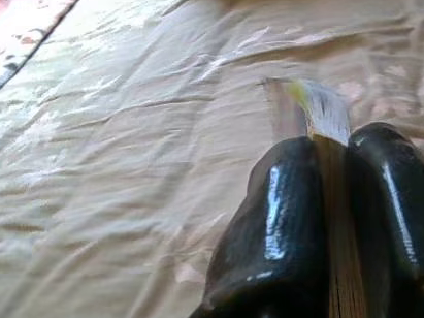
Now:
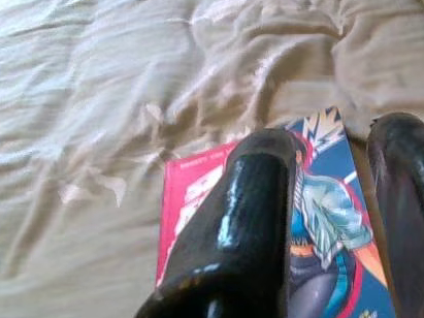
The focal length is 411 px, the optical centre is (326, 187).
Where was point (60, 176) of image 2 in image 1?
[177, 253]
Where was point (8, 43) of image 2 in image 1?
[142, 112]
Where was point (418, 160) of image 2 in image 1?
on the gripper
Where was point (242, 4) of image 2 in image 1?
[354, 100]
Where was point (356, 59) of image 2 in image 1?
out of view
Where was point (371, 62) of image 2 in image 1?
out of view
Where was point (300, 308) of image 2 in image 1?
out of view
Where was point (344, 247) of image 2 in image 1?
out of view
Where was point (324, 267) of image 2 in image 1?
out of view
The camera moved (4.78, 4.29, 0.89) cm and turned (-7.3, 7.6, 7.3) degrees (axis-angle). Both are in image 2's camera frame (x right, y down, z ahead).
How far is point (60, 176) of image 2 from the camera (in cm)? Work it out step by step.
Match in image 1: (177, 253)
Lens distortion: small
With the camera's turn undone = (177, 253) rotated by (7.3, -7.6, -7.3) degrees = (122, 225)
Shift in x = 122 - 60 = 62 px
Pixels from centre = 122 - 326 = -204 px
Depth = (focal length · move right - pixels from centre · move ahead) / shift = (411 · 4.78 - (-204) · 0.89) / 62 = (1964.58 - (-181.56)) / 62 = 2146.14 / 62 = 34.6 cm
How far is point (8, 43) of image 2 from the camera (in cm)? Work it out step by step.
Match in image 1: (142, 112)
Lens distortion: small
With the camera's turn undone = (142, 112) rotated by (7.3, -7.6, -7.3) degrees = (52, 79)
Shift in x = 52 - 8 = 44 px
Pixels from centre = 52 - 326 = -274 px
Depth = (focal length · move right - pixels from centre · move ahead) / shift = (411 · 4.78 - (-274) · 0.89) / 44 = (1964.58 - (-243.86)) / 44 = 2208.44 / 44 = 50.2 cm
